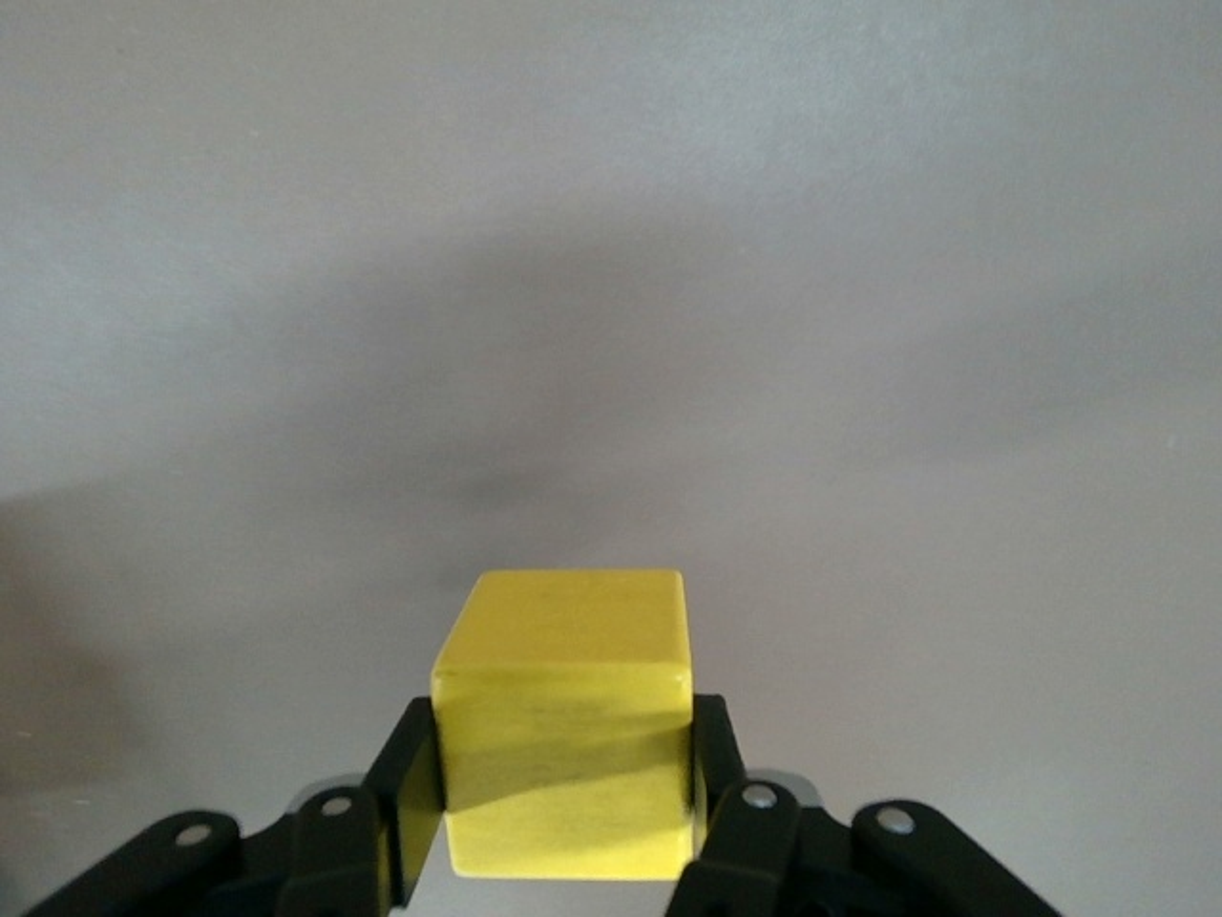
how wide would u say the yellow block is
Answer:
5.0 centimeters
